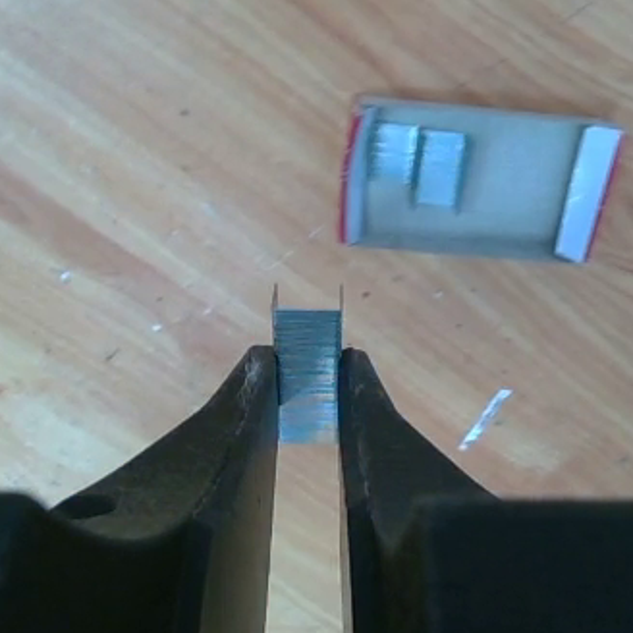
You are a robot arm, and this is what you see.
Which is nearer to the camera, would you say: the open staple box or the staples?
The staples sits closer.

Longest side of the open staple box — how long in cm? A rough figure will do.
My estimate is 7 centimeters.

